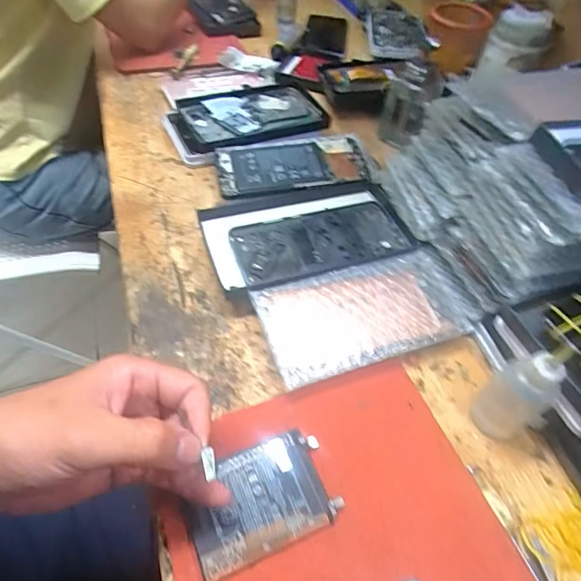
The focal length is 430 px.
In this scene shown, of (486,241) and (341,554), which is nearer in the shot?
(341,554)

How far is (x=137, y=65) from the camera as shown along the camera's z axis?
0.589 metres

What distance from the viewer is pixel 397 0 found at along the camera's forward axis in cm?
68.4

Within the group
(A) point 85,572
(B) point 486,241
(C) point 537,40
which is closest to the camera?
(B) point 486,241

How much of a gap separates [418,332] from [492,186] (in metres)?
0.125

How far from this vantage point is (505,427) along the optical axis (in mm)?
316

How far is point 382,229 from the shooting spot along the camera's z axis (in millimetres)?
422

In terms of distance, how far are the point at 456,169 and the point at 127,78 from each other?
0.465 meters

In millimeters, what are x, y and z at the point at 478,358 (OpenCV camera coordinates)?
(161, 58, 364)

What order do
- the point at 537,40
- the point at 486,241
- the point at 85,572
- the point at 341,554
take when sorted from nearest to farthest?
the point at 341,554 → the point at 486,241 → the point at 85,572 → the point at 537,40

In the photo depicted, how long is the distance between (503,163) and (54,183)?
0.641 meters

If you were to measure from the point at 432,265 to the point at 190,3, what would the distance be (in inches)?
23.45

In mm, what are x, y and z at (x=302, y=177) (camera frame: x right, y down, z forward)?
(13, -119, 450)

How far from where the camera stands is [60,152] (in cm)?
67.6

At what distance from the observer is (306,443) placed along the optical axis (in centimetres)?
29.7

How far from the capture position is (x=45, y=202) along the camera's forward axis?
26.61 inches

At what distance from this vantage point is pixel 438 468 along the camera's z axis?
0.304 m

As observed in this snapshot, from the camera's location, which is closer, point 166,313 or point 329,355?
point 329,355

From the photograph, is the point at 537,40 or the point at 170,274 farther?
the point at 537,40

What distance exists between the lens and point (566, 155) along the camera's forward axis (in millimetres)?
290

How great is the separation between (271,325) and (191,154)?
0.262m

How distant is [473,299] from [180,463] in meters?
0.270

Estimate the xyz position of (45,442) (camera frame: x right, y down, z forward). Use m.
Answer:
(-0.114, 0.071, 0.198)
